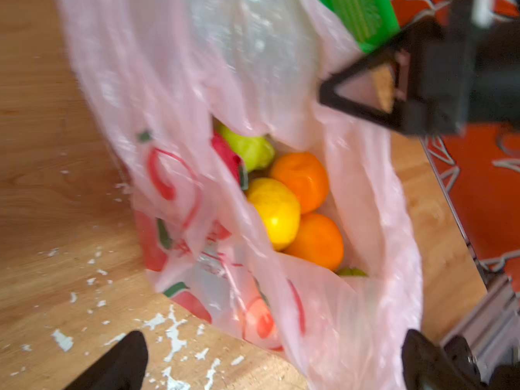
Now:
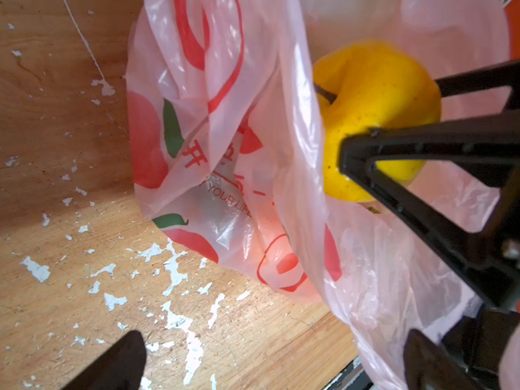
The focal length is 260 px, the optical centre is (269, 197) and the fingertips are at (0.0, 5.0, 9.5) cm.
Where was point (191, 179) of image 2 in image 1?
[184, 264]
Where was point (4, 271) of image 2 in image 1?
[39, 342]
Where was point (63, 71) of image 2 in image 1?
[96, 180]
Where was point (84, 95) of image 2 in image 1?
[109, 196]
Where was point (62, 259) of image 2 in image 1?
[83, 330]
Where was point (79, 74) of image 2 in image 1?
[106, 180]
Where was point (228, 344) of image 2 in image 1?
out of view
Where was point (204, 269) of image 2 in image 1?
[201, 335]
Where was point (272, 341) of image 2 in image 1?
out of view
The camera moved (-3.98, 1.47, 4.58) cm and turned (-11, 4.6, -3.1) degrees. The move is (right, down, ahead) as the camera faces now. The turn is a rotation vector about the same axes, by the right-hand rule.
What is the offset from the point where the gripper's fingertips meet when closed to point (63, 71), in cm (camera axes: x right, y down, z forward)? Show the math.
Match in image 1: (96, 180)
Lens distortion: small, but non-square pixels can throw off triangulation
Estimated depth ≈ 20.3 cm
Right of the camera ≈ -16.1 cm
Down from the camera ≈ -9.2 cm
From the fingertips = (right, down, depth) - fingertips = (-16.1, -9.2, 20.3) - (0.0, 5.0, 9.5) = (-16.1, -14.2, 10.8) cm
Between the fingers? no
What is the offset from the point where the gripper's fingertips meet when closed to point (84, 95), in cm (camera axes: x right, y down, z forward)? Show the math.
Match in image 1: (109, 196)
Lens distortion: small, but non-square pixels can throw off triangulation
Estimated depth ≈ 20.9 cm
Right of the camera ≈ -15.0 cm
Down from the camera ≈ -7.7 cm
From the fingertips = (right, down, depth) - fingertips = (-15.0, -7.7, 20.9) - (0.0, 5.0, 9.5) = (-15.0, -12.7, 11.4) cm
Between the fingers? no
